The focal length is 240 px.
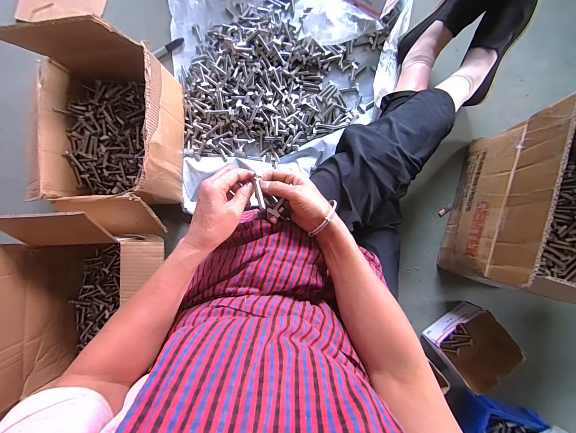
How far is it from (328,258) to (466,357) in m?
0.56

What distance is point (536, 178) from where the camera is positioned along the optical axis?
0.43 metres

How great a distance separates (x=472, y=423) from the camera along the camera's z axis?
1.916ft

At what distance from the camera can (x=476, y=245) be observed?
525mm

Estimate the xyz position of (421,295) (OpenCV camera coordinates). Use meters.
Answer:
(0.356, 0.210, 0.651)

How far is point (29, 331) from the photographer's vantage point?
0.55 metres

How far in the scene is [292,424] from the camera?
16.6 cm

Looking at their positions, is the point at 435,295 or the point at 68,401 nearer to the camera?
the point at 68,401

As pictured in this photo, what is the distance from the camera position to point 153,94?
54.4 cm

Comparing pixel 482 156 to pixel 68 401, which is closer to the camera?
pixel 68 401

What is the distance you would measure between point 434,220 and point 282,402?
638 millimetres

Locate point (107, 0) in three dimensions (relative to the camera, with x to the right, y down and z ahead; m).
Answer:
(-0.547, -0.656, 0.742)

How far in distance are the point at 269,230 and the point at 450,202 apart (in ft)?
1.81

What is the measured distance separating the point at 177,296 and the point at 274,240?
0.480ft

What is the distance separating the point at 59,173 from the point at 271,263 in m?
0.61

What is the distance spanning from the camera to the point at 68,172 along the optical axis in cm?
61.2

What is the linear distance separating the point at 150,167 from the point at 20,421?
1.454 feet

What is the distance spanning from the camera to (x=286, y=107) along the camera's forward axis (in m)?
0.66

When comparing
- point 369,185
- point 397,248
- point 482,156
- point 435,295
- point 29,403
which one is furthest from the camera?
point 435,295

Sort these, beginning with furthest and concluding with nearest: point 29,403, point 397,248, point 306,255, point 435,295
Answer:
1. point 435,295
2. point 397,248
3. point 306,255
4. point 29,403

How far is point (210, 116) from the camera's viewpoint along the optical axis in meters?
0.68

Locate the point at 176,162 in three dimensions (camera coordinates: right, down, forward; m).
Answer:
(-0.291, -0.140, 0.637)

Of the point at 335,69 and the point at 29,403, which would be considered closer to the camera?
the point at 29,403
